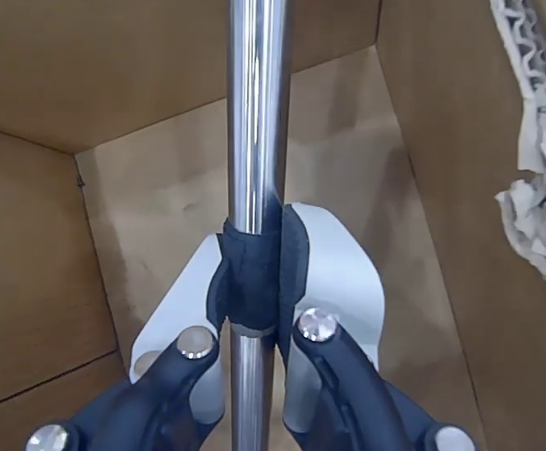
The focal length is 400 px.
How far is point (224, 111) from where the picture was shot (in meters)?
0.261

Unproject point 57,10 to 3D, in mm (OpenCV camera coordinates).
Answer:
(-88, -85, 152)

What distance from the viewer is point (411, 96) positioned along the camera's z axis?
19.9 cm

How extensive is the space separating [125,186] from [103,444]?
8.99 inches

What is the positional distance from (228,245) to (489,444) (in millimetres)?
206

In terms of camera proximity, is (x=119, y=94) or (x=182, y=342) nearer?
(x=182, y=342)

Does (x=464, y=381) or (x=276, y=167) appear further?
(x=464, y=381)

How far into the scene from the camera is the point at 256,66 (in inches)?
3.79

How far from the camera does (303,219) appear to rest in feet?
0.355

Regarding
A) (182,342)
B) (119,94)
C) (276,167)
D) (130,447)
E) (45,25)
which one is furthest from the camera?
(119,94)

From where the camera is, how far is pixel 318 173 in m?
0.247

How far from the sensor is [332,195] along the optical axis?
24.5 centimetres

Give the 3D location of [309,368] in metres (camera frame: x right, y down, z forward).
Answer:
(0.007, 0.031, 0.084)

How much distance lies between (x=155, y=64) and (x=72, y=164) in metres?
0.114

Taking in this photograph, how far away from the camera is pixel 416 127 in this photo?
205mm

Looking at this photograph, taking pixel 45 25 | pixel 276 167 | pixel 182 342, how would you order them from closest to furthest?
pixel 182 342 < pixel 276 167 < pixel 45 25

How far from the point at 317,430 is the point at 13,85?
20.3 cm

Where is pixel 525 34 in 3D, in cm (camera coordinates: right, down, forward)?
(6.1, -4.6, 9.3)

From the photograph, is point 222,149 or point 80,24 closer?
point 80,24

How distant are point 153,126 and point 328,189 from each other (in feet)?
0.418

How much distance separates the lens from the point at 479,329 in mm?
191

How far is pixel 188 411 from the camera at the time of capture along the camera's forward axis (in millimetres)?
82
